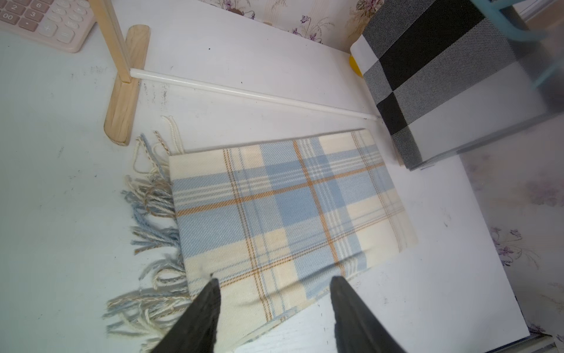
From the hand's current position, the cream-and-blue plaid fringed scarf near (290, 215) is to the right.
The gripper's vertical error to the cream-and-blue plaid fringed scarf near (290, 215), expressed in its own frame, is 5 inches down.
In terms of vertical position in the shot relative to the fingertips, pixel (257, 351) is further down.
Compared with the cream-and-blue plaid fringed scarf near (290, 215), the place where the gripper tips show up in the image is lower.
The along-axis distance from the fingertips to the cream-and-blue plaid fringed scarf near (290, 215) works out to 8 inches.
